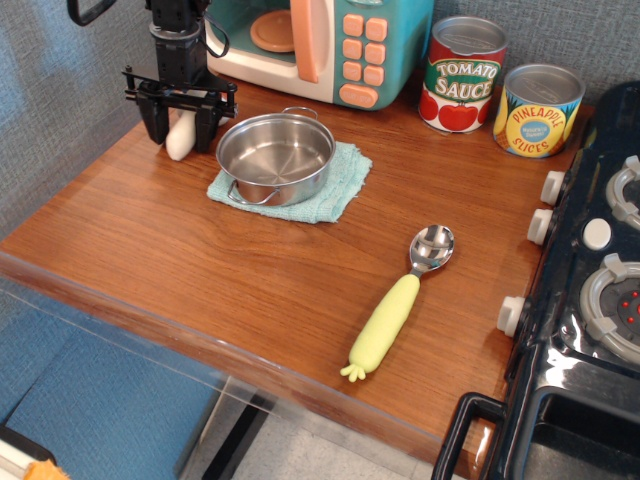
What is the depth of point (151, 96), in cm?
53.4
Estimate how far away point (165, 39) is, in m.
0.483
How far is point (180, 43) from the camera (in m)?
0.492
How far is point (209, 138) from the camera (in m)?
0.545
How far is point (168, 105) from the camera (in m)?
0.541
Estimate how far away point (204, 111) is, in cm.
52.6
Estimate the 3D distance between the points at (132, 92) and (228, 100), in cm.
8.8
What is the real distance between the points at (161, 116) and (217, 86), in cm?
7.3
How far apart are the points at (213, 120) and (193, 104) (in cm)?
2.4
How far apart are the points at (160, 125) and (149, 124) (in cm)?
1.5
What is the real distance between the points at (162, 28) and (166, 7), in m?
0.018
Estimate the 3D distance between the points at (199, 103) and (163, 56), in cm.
5.0
